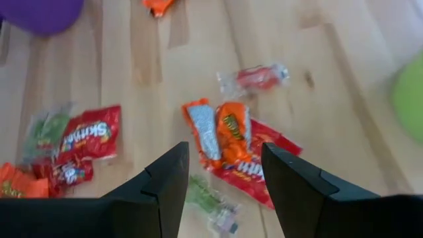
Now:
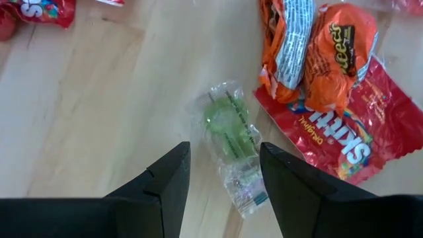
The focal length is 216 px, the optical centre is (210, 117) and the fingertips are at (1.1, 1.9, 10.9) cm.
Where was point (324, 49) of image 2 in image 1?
[224, 132]
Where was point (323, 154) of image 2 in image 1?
[254, 185]
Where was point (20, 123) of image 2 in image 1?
out of view
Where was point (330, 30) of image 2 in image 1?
[223, 121]
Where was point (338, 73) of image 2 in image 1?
[234, 142]
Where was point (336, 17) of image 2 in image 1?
[223, 112]
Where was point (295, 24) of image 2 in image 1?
[204, 127]
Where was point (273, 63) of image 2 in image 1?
[202, 151]
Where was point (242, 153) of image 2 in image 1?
[210, 207]
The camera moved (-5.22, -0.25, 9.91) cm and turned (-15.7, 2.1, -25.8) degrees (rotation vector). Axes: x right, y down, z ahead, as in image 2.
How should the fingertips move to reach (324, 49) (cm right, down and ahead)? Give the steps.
Match in image 1: (224, 132)
Lens distortion: small
Corrected for the turn = (224, 132) rotated by (15.7, -2.1, 25.8) degrees = (222, 77)
Disparity in x = 222 - 324 = -102 px
Pixels from centre = 222 - 210 = 12 px
Depth = (focal length * move right - pixels from centre * move ahead) / disparity = (216 * (-5.22) - 12 * 9.91) / (-102) = (-1127.52 - 118.92) / (-102) = -1246.44 / (-102) = 12.2 cm
Right of the camera = (x - centre x) * depth / focal length = (324 - 210) * 12.2 / 216 = 6.4 cm
Down from the camera = (y - centre y) * depth / focal length = (49 - 117) * 12.2 / 216 = -3.8 cm
Offset = (right, down, depth) - fingertips = (6.4, -3.8, 12.2) - (1.1, 1.9, 10.9) = (5.3, -5.7, 1.3) cm
Between the fingers? no
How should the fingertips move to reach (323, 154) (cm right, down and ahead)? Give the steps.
Match in image 1: (254, 185)
Lens distortion: small
Corrected for the turn = (254, 185) rotated by (15.7, -2.1, 25.8) degrees = (225, 135)
Disparity in x = 225 - 323 = -98 px
Pixels from centre = 225 - 210 = 15 px
Depth = (focal length * move right - pixels from centre * move ahead) / disparity = (216 * (-5.22) - 15 * 9.91) / (-98) = (-1127.52 - 148.65) / (-98) = -1276.17 / (-98) = 13.0 cm
Right of the camera = (x - centre x) * depth / focal length = (323 - 210) * 13.0 / 216 = 6.8 cm
Down from the camera = (y - centre y) * depth / focal length = (154 - 117) * 13.0 / 216 = 2.2 cm
Offset = (right, down, depth) - fingertips = (6.8, 2.2, 13.0) - (1.1, 1.9, 10.9) = (5.7, 0.3, 2.1) cm
Between the fingers? no
